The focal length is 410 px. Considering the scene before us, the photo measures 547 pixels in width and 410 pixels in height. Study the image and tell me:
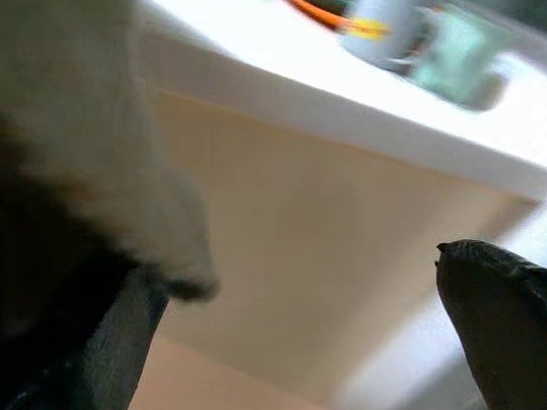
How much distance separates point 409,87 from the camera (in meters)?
0.362

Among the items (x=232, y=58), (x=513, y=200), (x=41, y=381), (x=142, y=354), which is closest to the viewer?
(x=41, y=381)

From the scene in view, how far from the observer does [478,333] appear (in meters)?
0.086

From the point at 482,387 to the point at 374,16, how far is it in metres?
0.356

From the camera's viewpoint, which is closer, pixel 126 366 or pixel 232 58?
pixel 126 366

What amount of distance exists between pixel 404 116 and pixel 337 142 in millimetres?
51

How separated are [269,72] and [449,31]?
0.673ft

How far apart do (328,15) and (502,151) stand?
0.235 metres

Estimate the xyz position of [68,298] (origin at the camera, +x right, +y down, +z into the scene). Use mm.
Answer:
(-32, 15, 63)

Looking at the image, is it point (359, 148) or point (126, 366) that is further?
point (359, 148)

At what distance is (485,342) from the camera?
84 mm

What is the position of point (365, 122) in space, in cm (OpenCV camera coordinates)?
(6.5, -5.9, 29.0)

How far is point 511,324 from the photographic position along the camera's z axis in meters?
0.075

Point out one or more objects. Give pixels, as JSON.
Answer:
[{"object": "counter", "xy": [356, 85]}]

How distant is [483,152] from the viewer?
1.050 ft

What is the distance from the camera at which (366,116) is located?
0.286 m

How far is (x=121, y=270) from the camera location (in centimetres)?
6.9

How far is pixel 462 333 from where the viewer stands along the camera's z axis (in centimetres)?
9.3
